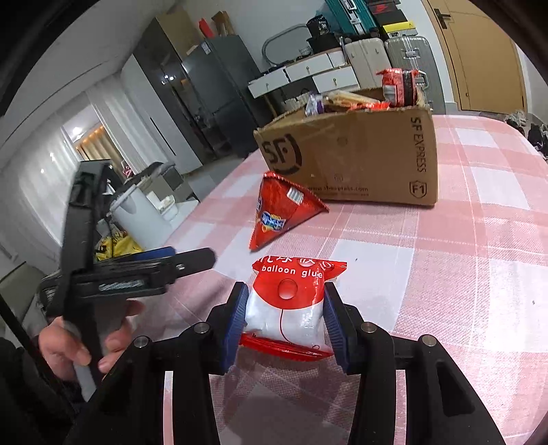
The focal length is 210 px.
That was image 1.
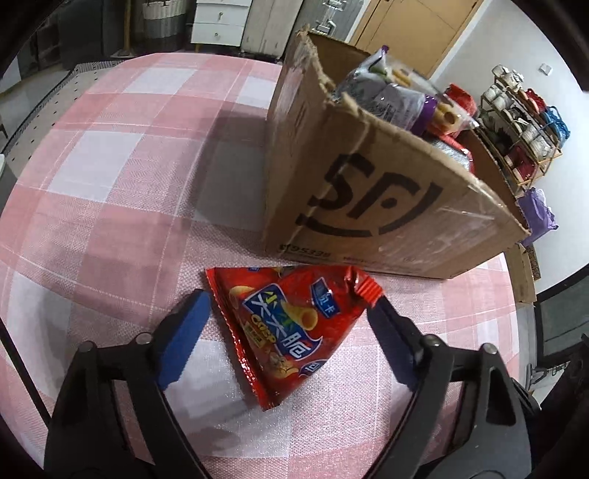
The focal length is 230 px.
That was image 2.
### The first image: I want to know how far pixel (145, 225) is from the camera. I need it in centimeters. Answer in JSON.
{"answer_cm": 66.6}

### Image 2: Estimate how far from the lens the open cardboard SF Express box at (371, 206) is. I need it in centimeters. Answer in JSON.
{"answer_cm": 10.8}

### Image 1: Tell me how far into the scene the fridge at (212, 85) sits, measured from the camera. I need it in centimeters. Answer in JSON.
{"answer_cm": 188.8}

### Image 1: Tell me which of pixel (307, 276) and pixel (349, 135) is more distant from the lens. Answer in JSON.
{"answer": "pixel (349, 135)"}

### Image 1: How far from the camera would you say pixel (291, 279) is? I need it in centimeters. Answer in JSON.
{"answer_cm": 12.6}

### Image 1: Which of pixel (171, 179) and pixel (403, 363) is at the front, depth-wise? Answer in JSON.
{"answer": "pixel (403, 363)"}

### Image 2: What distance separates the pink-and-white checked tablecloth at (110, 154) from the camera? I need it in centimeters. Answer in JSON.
{"answer_cm": 16.1}

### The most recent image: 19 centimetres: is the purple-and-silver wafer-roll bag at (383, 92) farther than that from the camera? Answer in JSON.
{"answer": false}

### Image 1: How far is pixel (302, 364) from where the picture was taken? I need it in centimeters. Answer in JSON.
{"answer_cm": 14.7}

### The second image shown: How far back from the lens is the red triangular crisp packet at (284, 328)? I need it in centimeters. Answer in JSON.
{"answer_cm": 10.7}

